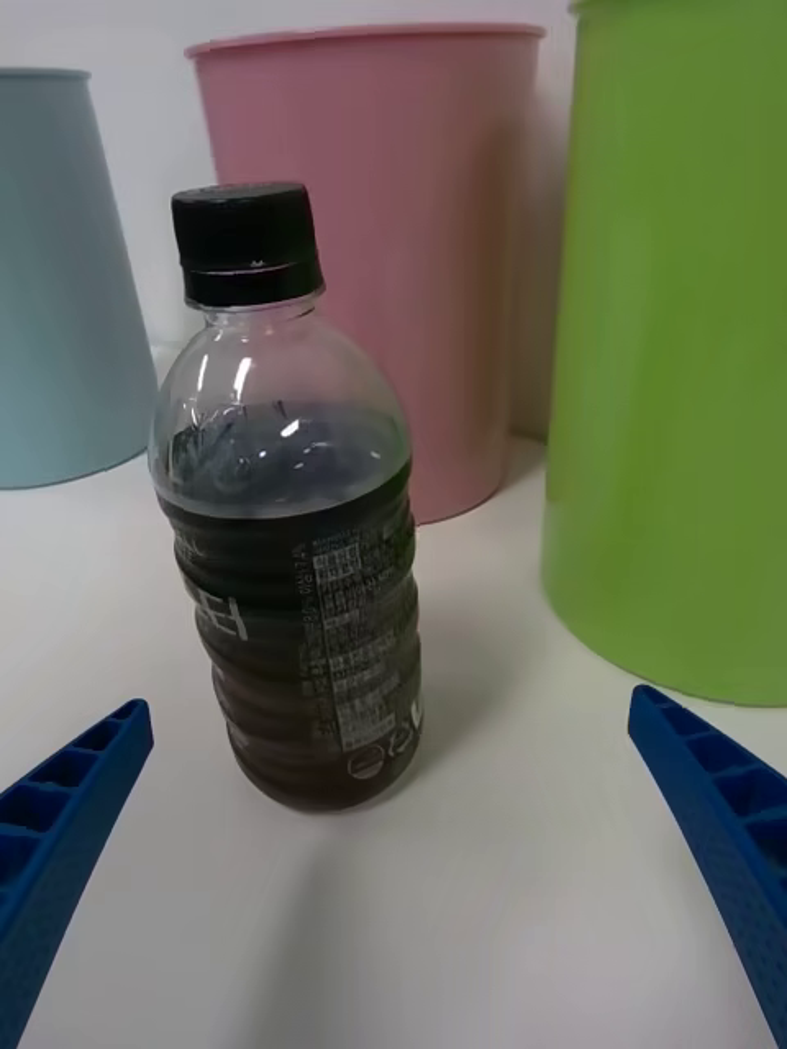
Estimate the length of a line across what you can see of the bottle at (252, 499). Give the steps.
Real size: about 6.2 cm
Endpoints: (160, 504), (409, 492)
Apparent size = sqrt((409 - 160)^2 + (504 - 492)^2) = 249 px
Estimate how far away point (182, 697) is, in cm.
25.9
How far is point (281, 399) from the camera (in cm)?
14.4
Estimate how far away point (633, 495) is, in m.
0.221
